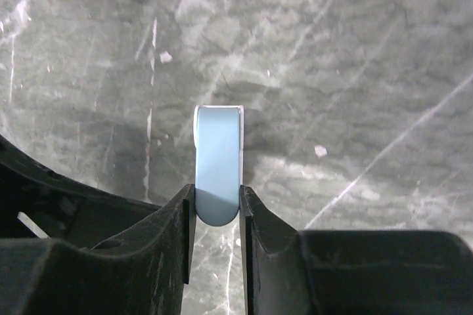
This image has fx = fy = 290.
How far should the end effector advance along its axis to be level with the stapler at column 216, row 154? 7 millimeters
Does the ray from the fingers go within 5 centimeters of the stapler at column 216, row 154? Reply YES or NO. YES
